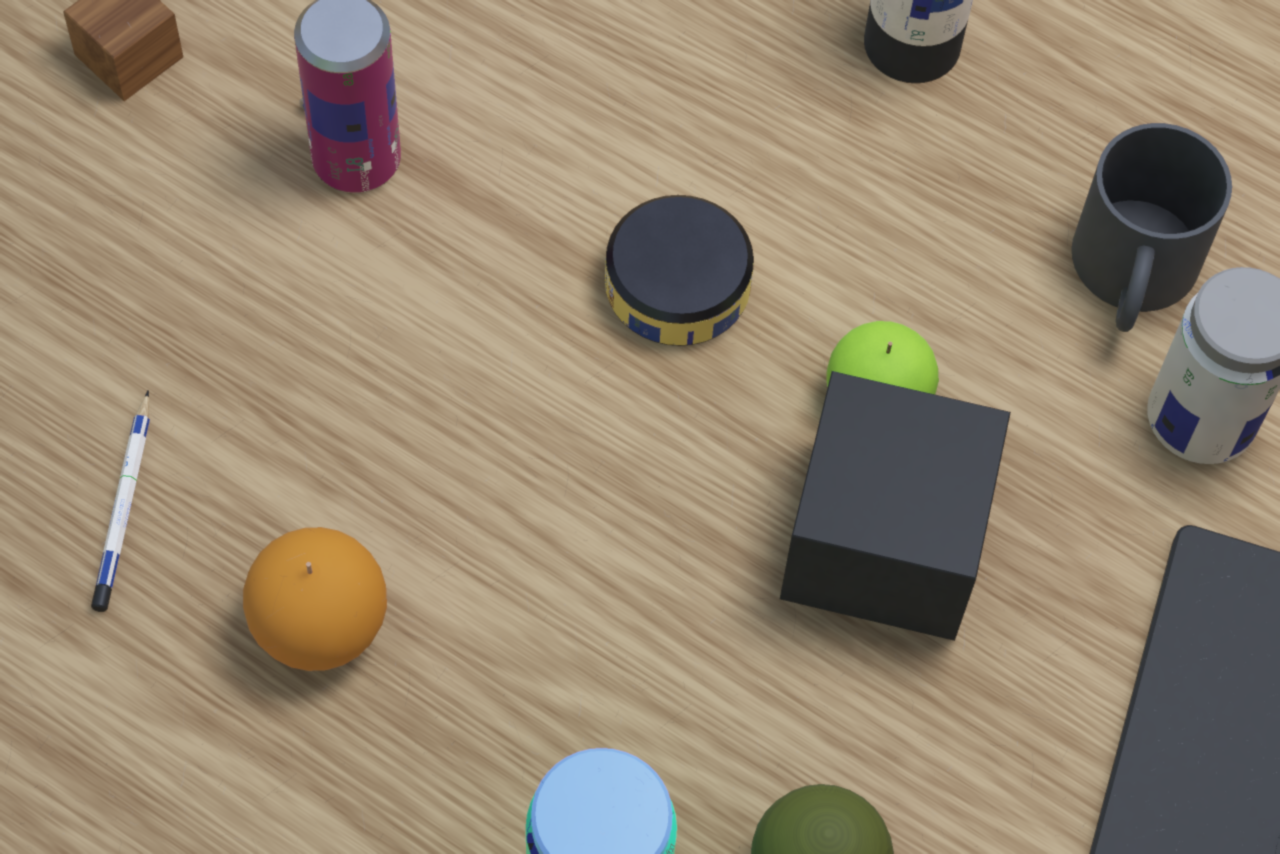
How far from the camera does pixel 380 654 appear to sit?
149.5cm

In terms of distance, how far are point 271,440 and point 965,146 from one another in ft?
1.482

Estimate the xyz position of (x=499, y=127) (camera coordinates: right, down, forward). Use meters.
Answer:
(-0.084, -0.179, 1.650)

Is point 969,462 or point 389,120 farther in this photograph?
point 389,120

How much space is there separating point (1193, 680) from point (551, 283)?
1.409 ft

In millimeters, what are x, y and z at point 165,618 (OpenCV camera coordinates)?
(-259, 104, 1501)

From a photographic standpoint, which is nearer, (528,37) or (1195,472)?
(1195,472)

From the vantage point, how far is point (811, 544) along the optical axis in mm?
1444

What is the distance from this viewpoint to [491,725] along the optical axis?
1478 mm

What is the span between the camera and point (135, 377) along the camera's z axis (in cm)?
156.7

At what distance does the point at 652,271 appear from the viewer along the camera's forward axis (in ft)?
5.144

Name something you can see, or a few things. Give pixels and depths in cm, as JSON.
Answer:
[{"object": "mug", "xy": [1155, 198], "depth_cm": 162.9}, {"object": "jar", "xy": [1220, 368], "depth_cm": 146.9}]

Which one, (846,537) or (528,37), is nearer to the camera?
(846,537)

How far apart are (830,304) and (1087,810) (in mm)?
332

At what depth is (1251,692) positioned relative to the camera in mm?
1487

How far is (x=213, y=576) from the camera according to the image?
4.963 ft

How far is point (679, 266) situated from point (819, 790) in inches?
13.01

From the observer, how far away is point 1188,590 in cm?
151.3
